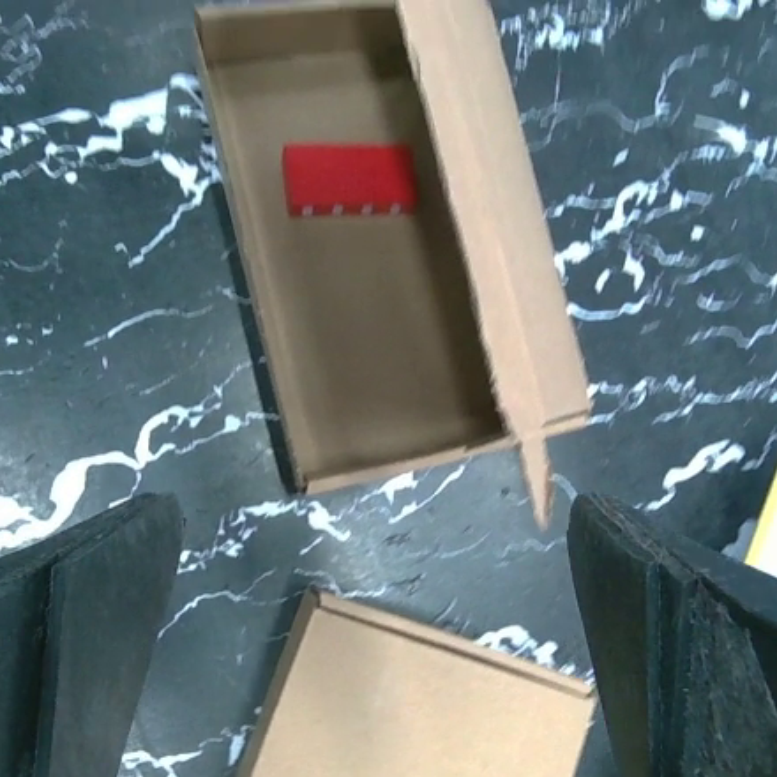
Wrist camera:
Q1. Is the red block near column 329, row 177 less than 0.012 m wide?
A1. nope

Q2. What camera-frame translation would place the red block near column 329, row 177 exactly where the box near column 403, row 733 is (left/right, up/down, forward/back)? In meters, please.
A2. right by 0.033, then down by 0.236, then back by 0.028

